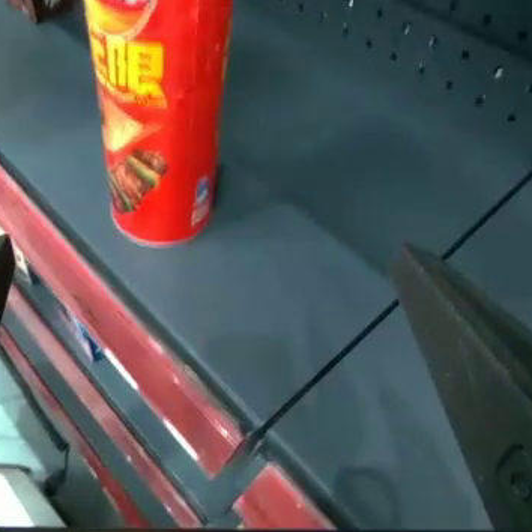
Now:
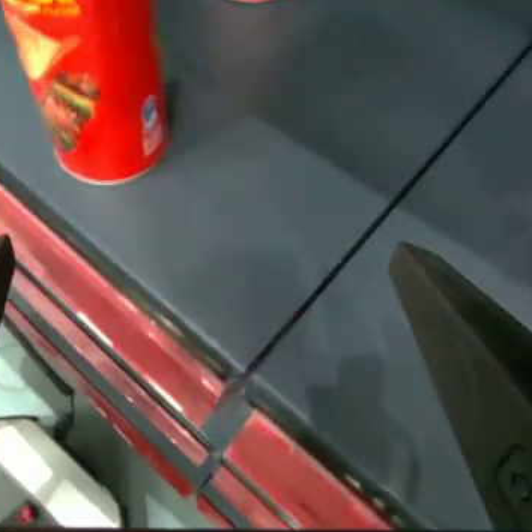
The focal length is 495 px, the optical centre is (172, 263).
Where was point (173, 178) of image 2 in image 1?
[212, 247]
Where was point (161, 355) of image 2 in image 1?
[183, 400]
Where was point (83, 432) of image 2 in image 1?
[72, 492]
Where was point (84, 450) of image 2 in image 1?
[71, 510]
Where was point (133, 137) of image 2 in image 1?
[184, 208]
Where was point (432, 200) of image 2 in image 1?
hidden
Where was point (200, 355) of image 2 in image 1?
[222, 406]
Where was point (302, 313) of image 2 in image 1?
[318, 380]
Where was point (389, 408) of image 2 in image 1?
[392, 476]
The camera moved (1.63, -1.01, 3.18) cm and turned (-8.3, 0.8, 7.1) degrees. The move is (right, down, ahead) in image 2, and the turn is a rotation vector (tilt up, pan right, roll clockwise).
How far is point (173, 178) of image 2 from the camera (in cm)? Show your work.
Match in image 1: (212, 247)
Lens distortion: small
Without the rotation = (212, 247) rotated by (8.3, -0.8, -7.1) degrees = (199, 170)
Parallax in x = 199 - 173 = 26 px
Pixels from centre = 199 - 172 = 27 px
Depth = (focal length * move right - pixels from centre * move ahead) / parallax = (495 * 1.63 - 27 * 3.18) / 26 = (806.85 - 85.86) / 26 = 720.99 / 26 = 27.7 cm
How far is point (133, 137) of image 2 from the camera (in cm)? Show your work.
Match in image 1: (184, 208)
Lens distortion: small
Without the rotation = (184, 208) rotated by (8.3, -0.8, -7.1) degrees = (166, 133)
Parallax in x = 166 - 133 = 33 px
Pixels from centre = 166 - 172 = -6 px
Depth = (focal length * move right - pixels from centre * move ahead) / parallax = (495 * 1.63 - (-6) * 3.18) / 33 = (806.85 - (-19.08)) / 33 = 825.93 / 33 = 25.0 cm
